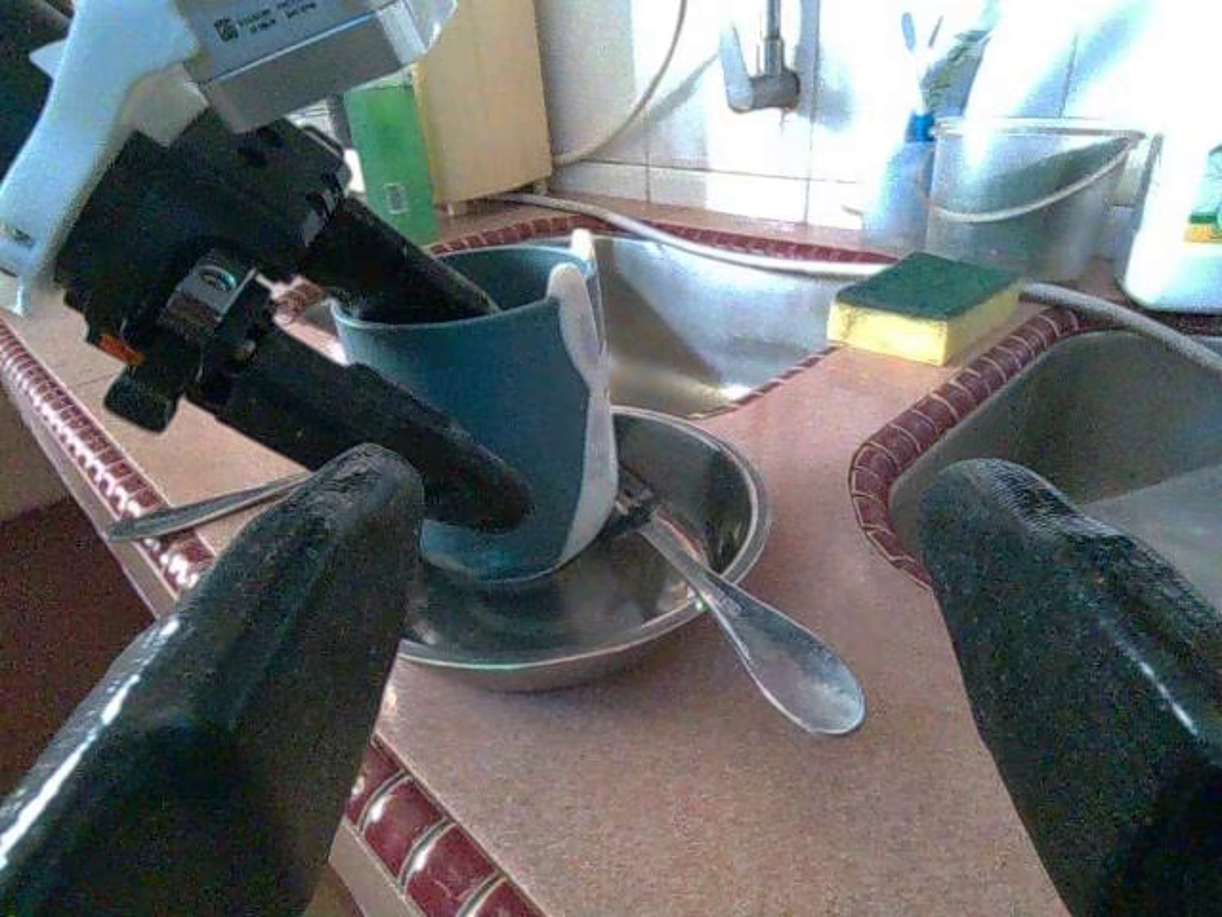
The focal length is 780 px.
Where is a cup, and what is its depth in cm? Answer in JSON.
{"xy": [516, 373], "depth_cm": 20.7}
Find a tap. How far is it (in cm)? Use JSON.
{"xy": [774, 86], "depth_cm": 62.0}
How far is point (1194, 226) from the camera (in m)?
0.41
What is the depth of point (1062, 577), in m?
0.07
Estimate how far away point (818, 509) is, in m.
0.29
